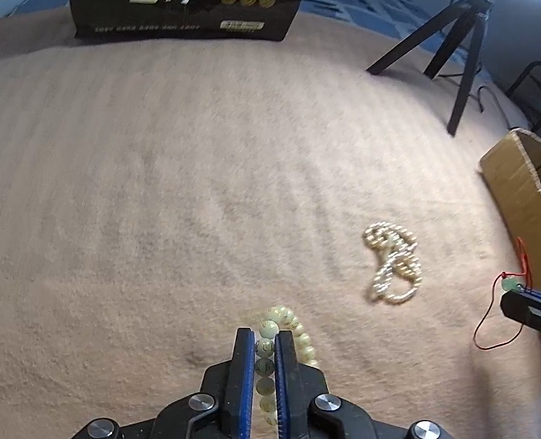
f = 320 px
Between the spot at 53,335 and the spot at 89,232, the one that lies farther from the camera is the spot at 89,232.
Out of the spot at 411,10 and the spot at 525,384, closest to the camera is the spot at 525,384.
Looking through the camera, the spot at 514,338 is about 8 in away.
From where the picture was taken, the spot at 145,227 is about 7 in away.
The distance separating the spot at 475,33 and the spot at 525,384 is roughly 14 in.
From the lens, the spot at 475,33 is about 10 in away.
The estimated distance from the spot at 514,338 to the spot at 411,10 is 35 in.
